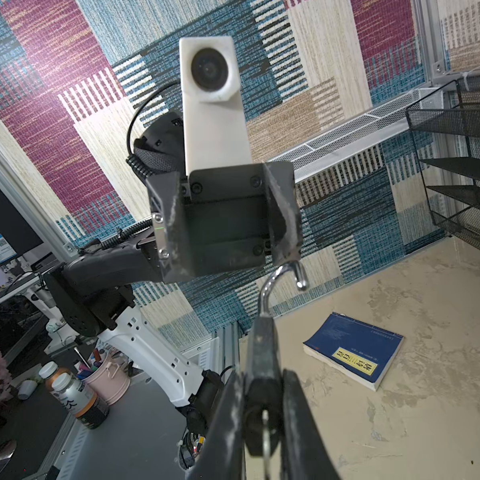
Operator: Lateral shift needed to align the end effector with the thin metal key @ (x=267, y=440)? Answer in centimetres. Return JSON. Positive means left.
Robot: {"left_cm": -0.2}
